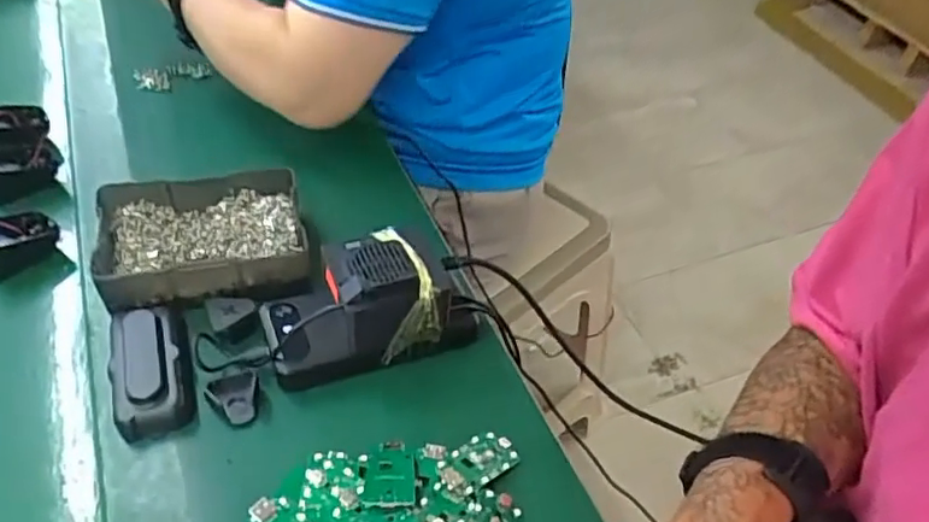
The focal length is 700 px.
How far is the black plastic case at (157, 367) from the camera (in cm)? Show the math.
Opposite edges: (142, 308), (158, 437)
Physical size ≈ 9.3 cm
Apparent size = √((158 - 142)² + (437 - 308)²) = 130 px
Depth = focal length × physical size / apparent size = 700 × 9.3 / 130 = 50.1 cm
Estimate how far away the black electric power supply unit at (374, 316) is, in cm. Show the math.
Opposite edges: (263, 331), (453, 279)
Physical size ≈ 14.1 cm
Apparent size = √((453 - 263)² + (331 - 279)²) = 197 px
Depth = focal length × physical size / apparent size = 700 × 14.1 / 197 = 50.1 cm
